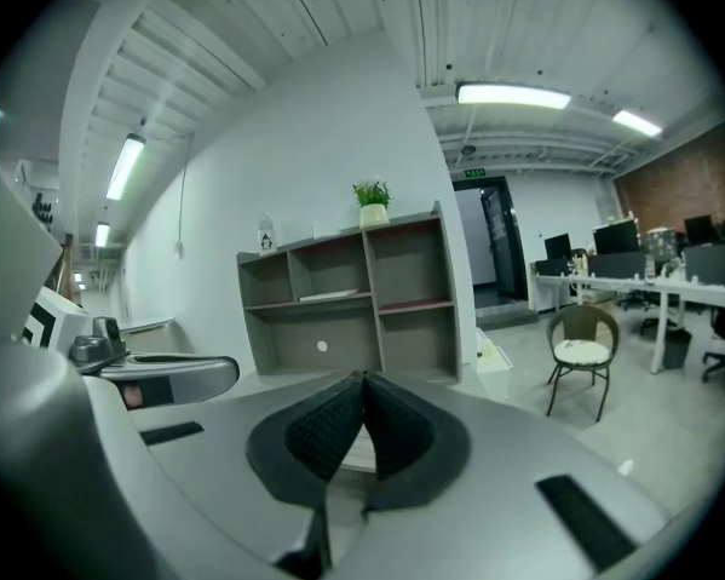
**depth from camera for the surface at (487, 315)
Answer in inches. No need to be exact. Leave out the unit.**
102

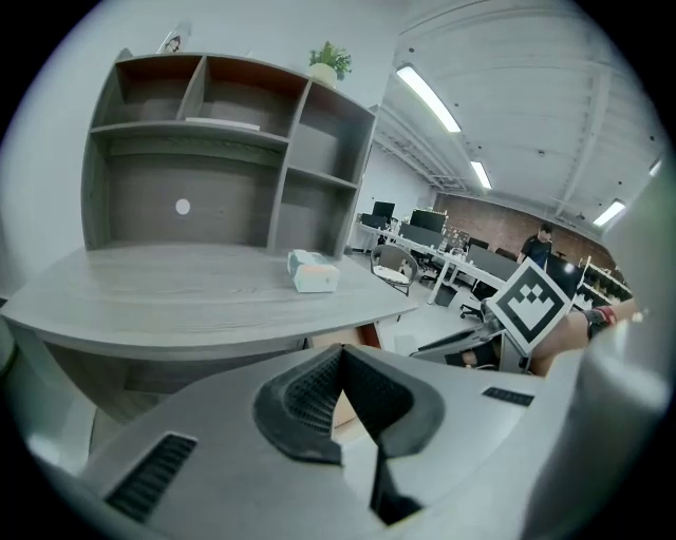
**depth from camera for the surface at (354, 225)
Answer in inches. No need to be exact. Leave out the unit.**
136

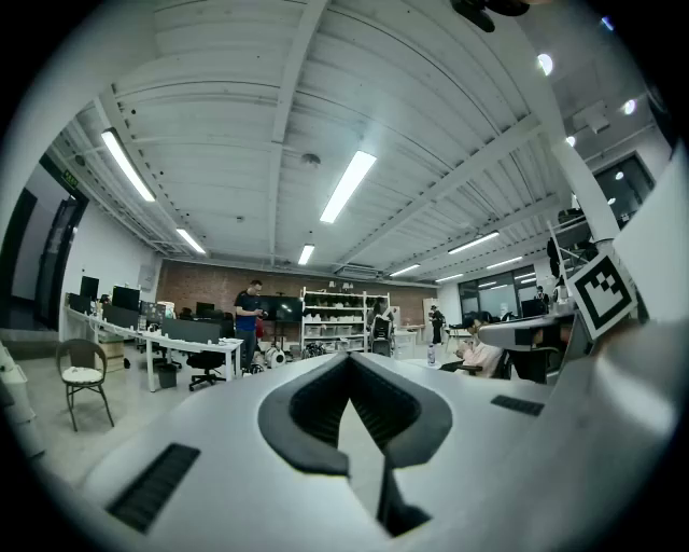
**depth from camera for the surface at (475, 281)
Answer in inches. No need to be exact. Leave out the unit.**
170

